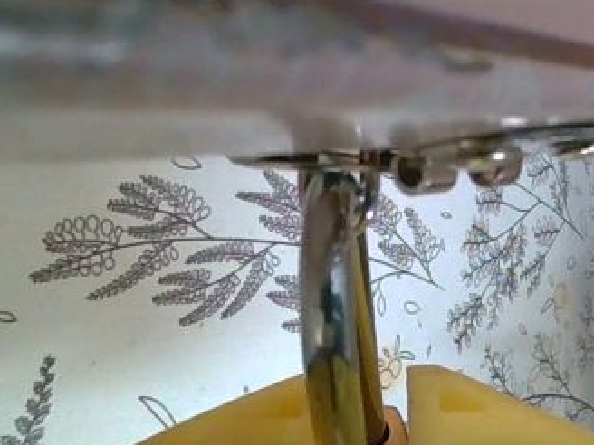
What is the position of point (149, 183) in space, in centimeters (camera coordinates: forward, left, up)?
(12.6, 2.6, 0.7)

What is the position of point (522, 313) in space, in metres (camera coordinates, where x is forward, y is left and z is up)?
(0.223, -0.072, -0.029)

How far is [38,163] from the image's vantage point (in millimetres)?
111

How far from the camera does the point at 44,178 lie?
11.3 centimetres

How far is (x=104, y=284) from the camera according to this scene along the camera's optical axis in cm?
12.1

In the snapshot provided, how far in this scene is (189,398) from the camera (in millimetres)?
135

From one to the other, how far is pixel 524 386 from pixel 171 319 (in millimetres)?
139

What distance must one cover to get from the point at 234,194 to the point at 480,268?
0.09 meters

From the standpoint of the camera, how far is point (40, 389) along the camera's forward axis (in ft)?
0.38

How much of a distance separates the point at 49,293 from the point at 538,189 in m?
0.16

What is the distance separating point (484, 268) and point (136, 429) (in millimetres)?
115

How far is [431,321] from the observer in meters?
0.19

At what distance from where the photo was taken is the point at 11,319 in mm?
111

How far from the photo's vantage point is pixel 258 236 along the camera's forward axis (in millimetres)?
144

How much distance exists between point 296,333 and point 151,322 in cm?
3.6

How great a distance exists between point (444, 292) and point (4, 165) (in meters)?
0.12

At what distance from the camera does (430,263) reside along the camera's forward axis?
18.6 cm

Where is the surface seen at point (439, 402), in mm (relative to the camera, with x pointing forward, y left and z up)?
(81, -16, -20)
